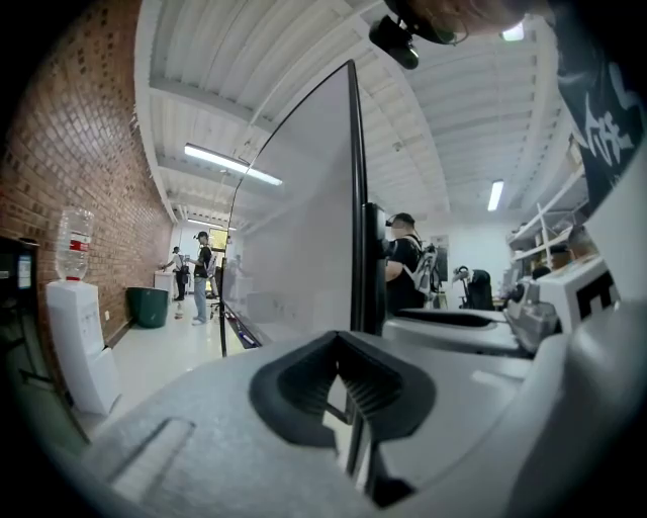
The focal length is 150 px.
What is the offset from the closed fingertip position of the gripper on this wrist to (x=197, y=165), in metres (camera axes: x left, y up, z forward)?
(2.150, 1.556, 1.709)

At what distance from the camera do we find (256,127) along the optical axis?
3.921ft

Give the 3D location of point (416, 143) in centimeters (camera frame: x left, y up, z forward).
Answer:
(-107.6, 139.4, 145.6)

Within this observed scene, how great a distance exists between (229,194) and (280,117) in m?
2.30

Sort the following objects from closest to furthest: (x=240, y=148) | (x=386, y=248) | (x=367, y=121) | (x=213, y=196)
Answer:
1. (x=386, y=248)
2. (x=367, y=121)
3. (x=240, y=148)
4. (x=213, y=196)

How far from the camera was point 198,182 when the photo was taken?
7.491 ft

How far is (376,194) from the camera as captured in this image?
9.269 feet

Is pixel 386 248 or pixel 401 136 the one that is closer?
pixel 386 248

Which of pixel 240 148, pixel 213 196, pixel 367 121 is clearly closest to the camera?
pixel 367 121

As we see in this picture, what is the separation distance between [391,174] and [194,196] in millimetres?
4162

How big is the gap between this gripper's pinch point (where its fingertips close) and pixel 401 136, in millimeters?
2127

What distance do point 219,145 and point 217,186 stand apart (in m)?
1.27

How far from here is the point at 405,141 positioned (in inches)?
57.55

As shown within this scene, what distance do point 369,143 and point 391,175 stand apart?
0.78 m

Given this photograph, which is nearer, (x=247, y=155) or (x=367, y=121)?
(x=367, y=121)

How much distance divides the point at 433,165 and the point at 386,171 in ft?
2.32

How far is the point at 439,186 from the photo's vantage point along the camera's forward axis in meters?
2.23

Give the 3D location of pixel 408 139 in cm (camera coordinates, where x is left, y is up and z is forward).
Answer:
(-95.9, 139.8, 141.5)

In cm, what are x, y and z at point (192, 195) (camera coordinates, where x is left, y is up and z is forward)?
(314.0, 141.5, 270.1)

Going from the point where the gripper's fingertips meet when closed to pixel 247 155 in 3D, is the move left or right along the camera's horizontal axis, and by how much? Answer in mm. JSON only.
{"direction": "left", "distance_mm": 1171}

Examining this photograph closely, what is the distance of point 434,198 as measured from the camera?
266.2 centimetres

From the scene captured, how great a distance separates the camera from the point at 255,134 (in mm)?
1450

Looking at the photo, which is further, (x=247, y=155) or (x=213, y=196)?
(x=213, y=196)

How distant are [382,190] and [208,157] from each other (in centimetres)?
275.8

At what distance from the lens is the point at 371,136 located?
1.48 meters

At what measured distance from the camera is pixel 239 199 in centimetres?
82.4
